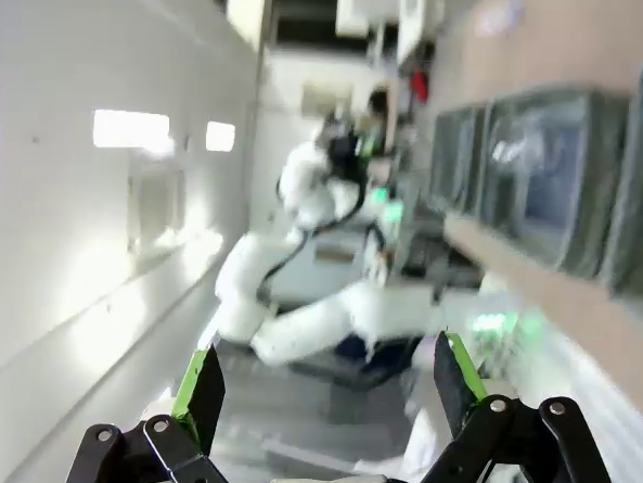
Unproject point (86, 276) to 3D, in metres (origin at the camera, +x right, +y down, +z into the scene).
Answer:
(-1.469, 0.214, 2.176)

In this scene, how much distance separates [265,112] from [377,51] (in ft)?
7.181

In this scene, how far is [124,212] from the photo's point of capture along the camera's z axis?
2617 mm

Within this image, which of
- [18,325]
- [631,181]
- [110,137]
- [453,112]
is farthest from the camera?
[110,137]

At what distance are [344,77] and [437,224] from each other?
175.48 inches

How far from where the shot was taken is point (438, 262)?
252.5 cm

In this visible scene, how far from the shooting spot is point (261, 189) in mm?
6454

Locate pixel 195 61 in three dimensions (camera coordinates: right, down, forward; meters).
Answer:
(-1.229, -1.774, 3.499)

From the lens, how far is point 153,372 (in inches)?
129.47

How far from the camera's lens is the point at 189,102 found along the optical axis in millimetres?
3552

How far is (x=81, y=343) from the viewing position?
2.138 m

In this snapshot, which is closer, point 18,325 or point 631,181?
point 631,181

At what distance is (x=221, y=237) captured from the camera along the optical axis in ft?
17.023

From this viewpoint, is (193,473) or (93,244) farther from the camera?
(93,244)

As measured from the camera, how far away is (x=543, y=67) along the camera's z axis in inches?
21.63

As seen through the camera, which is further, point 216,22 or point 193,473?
point 216,22

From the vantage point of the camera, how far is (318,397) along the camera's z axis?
445.9cm

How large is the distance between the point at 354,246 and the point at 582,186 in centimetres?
305.0

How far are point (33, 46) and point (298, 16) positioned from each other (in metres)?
5.211

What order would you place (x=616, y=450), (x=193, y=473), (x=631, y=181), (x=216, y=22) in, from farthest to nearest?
(x=216, y=22), (x=616, y=450), (x=631, y=181), (x=193, y=473)

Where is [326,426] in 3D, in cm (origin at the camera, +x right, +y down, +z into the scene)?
(6.6, 202.8, 405.8)

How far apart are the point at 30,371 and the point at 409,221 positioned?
2.312 m

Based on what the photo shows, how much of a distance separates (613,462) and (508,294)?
21.05 inches
